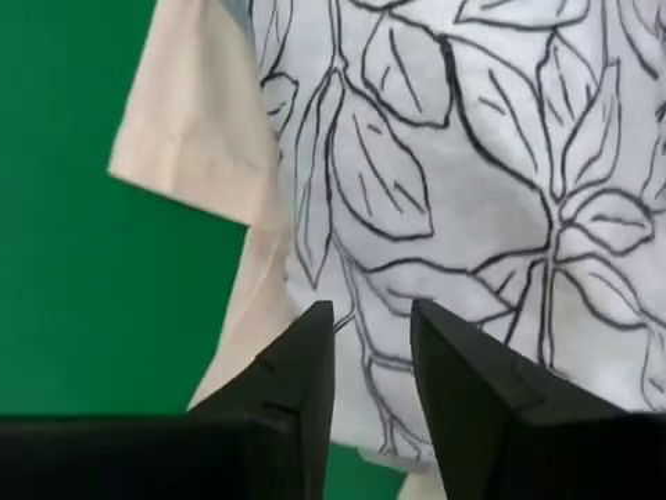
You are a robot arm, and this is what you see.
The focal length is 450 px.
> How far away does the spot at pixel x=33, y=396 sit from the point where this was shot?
The camera depth at the spot at pixel x=33, y=396 is 207 mm.
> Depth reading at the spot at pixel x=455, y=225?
The camera is separated from the spot at pixel x=455, y=225 by 133 mm.
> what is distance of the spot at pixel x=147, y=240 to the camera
The distance between the lens and the spot at pixel x=147, y=240 is 210 mm.
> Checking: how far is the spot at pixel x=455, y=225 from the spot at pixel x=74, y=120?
Taking depth into account, the spot at pixel x=455, y=225 and the spot at pixel x=74, y=120 are 176 mm apart.
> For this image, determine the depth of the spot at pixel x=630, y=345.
The distance between the lens and the spot at pixel x=630, y=345 is 135 mm.
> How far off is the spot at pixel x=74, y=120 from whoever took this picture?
The distance from the camera to the spot at pixel x=74, y=120 is 202 mm.
